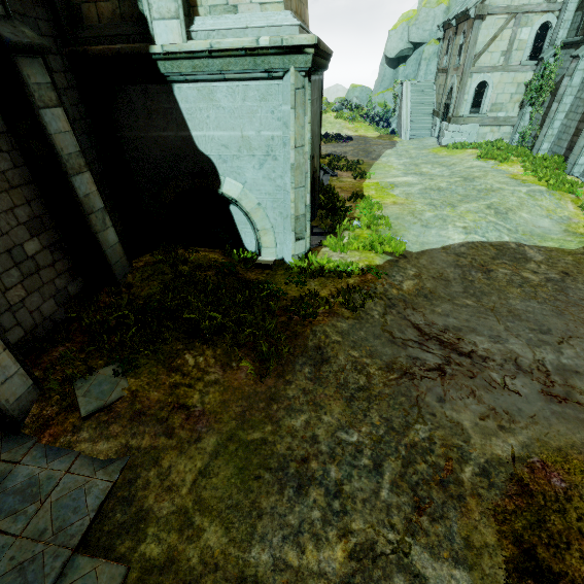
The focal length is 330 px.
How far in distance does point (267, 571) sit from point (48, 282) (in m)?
6.43

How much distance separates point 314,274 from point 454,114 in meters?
21.2

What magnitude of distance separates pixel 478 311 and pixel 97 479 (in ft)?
26.4

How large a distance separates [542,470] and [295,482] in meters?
3.43

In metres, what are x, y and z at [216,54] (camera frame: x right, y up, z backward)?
(-1.51, 4.72, -6.56)

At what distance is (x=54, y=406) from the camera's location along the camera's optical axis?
534 cm

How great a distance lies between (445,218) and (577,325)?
17.7 feet

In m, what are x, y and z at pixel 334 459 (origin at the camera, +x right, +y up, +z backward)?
(0.61, -2.45, -4.81)

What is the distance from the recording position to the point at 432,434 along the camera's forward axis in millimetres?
5124

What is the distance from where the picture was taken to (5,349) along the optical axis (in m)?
4.96

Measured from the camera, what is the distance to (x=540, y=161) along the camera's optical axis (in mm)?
16700

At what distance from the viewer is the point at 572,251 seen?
33.4 ft

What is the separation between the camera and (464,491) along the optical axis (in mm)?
4415

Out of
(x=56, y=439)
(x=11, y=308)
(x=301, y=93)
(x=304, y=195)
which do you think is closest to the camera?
(x=56, y=439)

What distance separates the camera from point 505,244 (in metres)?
10.4

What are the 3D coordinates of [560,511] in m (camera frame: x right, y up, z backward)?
(3.37, -2.76, -4.22)

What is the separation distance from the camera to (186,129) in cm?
767

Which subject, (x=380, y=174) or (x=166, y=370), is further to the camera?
(x=380, y=174)

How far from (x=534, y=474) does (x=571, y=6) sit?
25.7 meters

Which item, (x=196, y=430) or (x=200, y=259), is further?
(x=200, y=259)

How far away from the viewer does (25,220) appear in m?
6.07

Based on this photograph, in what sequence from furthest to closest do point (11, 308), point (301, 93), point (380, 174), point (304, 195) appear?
point (380, 174) > point (304, 195) > point (301, 93) > point (11, 308)

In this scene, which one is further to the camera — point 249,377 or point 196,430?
point 249,377
